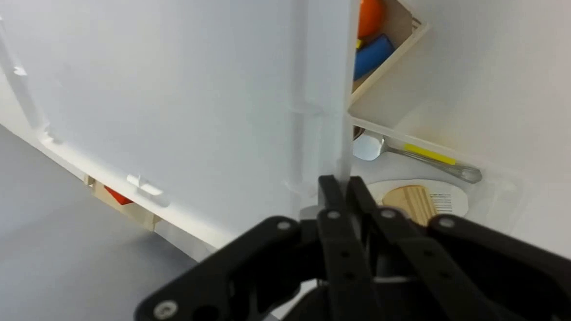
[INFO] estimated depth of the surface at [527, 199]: 43 centimetres.
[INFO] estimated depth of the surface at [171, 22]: 20 centimetres.
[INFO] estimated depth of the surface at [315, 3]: 15 centimetres.
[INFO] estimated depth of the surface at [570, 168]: 40 centimetres.
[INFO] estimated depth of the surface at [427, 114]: 45 centimetres.
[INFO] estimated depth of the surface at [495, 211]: 45 centimetres.
